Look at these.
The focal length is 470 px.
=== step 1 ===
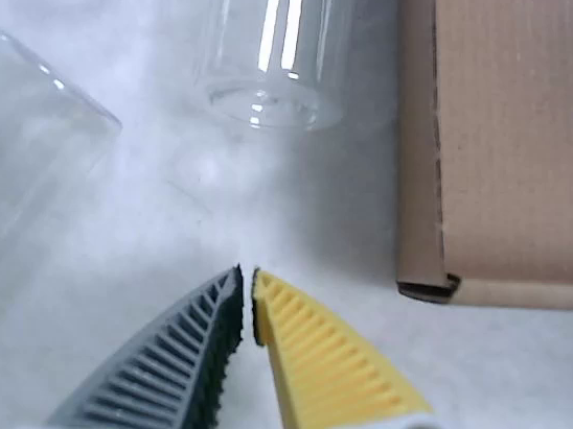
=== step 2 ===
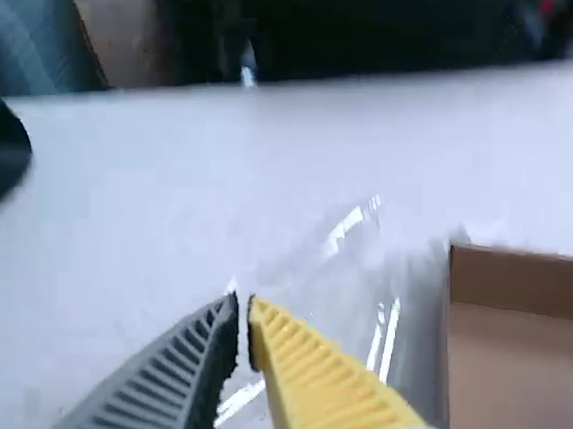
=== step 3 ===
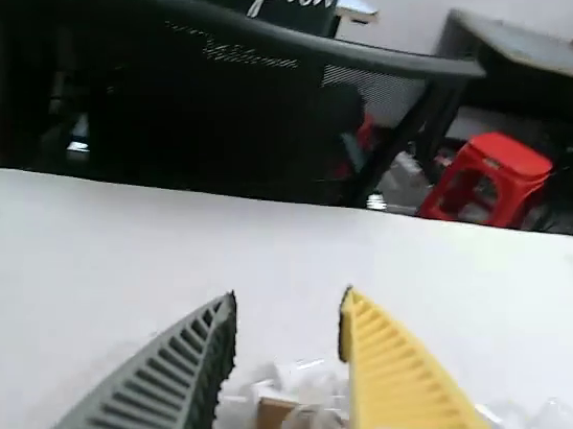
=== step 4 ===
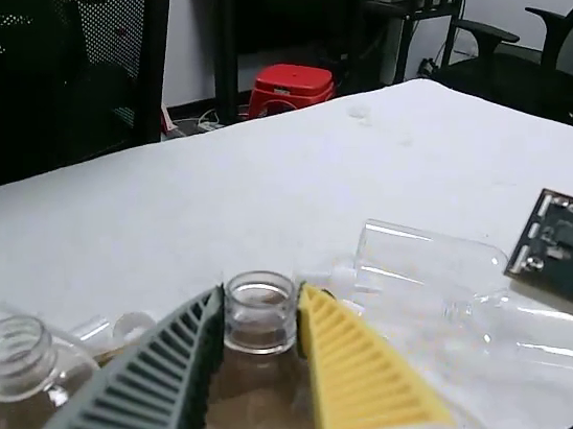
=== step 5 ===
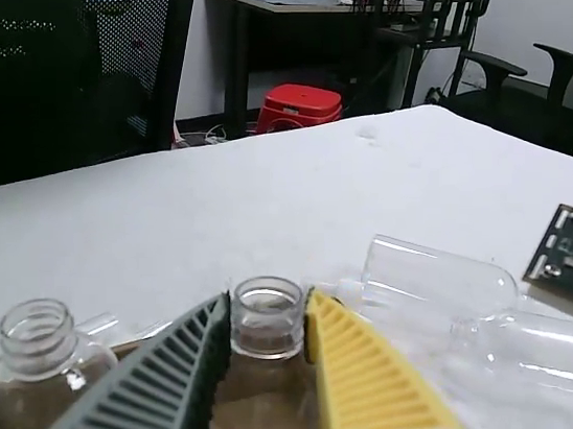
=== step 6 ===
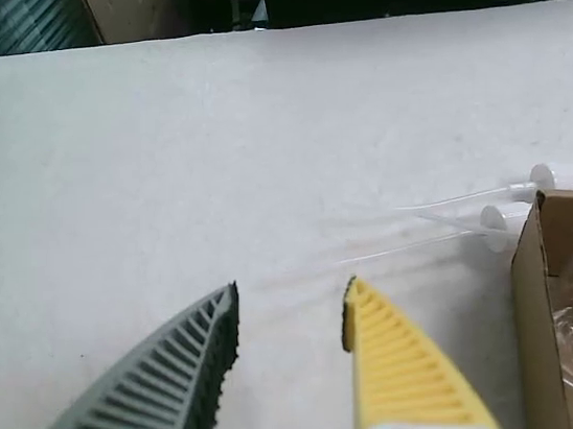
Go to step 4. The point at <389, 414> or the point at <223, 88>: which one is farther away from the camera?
The point at <223, 88>.

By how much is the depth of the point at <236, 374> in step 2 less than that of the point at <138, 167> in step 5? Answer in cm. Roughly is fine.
16 centimeters.

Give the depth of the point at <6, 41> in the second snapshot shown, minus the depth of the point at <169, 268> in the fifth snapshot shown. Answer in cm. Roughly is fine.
54 centimeters.

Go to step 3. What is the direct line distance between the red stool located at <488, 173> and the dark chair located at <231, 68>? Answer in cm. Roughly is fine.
129 centimeters.

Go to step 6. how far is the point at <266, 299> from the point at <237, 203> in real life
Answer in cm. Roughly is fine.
7 centimeters.

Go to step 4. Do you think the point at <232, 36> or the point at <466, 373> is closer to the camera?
The point at <466, 373>.

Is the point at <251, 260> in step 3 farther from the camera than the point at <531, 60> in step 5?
No.

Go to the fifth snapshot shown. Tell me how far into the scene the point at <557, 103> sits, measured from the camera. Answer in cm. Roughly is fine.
168 centimeters.

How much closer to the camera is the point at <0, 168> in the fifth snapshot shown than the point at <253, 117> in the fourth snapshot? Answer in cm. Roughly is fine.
118 centimeters.

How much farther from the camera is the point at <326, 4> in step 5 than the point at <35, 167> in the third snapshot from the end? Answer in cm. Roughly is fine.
126 centimeters.

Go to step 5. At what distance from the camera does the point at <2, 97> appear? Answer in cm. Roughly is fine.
46 centimeters.

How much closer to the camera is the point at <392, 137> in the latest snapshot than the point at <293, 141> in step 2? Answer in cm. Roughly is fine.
15 centimeters.

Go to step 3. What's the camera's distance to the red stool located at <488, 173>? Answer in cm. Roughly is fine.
157 centimeters.

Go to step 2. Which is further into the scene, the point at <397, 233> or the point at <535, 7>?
The point at <535, 7>.

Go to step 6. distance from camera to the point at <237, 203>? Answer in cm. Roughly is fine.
28 centimeters.

